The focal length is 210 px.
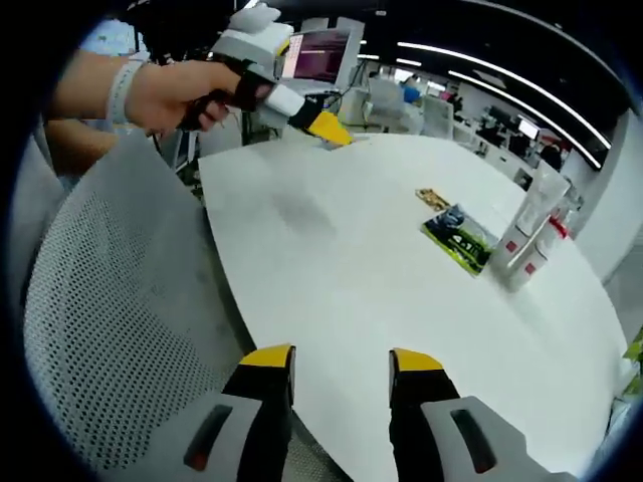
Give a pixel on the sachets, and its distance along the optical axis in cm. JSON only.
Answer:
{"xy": [460, 239], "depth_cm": 29.8}

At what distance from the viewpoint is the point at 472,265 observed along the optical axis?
0.262m

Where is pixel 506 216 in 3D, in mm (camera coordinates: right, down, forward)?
(452, -93, 420)

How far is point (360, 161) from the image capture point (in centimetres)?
44.8

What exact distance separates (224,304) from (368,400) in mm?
164

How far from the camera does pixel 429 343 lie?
0.183 meters

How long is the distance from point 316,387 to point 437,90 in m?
6.334

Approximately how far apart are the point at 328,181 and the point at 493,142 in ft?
8.285

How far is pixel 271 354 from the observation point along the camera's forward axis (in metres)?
0.090

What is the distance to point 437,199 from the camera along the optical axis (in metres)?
0.383

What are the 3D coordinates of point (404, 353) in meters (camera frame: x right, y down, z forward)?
(0.034, 0.051, 0.093)

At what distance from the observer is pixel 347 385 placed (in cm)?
15.1

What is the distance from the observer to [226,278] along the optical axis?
0.698 feet

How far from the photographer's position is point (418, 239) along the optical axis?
28.9 centimetres

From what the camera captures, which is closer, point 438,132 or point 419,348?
point 419,348

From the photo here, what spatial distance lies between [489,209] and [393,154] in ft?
0.967

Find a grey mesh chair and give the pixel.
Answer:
[112,291]

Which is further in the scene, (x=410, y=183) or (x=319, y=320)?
(x=410, y=183)

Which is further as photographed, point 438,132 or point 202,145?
point 438,132
